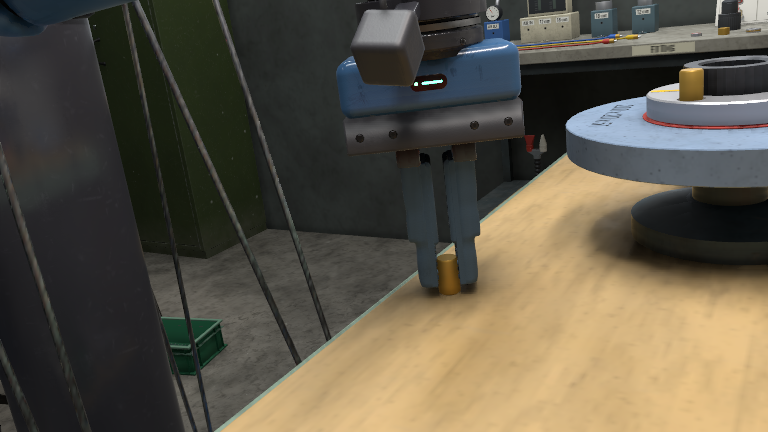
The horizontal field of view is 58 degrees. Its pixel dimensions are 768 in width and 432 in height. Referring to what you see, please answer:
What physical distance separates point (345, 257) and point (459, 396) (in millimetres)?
2743

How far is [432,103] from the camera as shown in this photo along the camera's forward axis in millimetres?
359

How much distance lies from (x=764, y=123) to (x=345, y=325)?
6.790 ft

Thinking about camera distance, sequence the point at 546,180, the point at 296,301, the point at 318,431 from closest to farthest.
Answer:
the point at 318,431 → the point at 546,180 → the point at 296,301

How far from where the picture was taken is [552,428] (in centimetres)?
27.0

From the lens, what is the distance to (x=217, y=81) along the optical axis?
3236 millimetres

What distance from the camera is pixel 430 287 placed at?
400 mm

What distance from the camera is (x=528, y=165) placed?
2.745 meters

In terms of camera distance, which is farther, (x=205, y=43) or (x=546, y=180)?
(x=205, y=43)

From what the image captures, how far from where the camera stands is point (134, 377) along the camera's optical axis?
745 millimetres

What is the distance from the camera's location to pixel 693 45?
5.944ft

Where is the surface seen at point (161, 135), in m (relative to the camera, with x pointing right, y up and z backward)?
(-1.013, 0.367, -3.126)

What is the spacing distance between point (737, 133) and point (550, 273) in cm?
12.9

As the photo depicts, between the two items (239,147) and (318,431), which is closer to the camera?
(318,431)

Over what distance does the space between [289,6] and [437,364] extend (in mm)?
2981

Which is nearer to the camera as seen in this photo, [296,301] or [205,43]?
[296,301]

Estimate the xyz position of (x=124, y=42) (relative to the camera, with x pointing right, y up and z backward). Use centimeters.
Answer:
(-115.7, 77.4, -306.1)

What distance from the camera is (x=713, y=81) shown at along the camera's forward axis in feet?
1.321

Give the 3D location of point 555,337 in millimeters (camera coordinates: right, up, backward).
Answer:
(85, -60, -340)

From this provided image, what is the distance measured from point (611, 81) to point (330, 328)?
1.338m

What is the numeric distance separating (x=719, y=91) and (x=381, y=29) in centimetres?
23.1

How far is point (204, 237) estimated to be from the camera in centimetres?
321.5

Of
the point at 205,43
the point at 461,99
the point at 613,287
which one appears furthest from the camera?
the point at 205,43
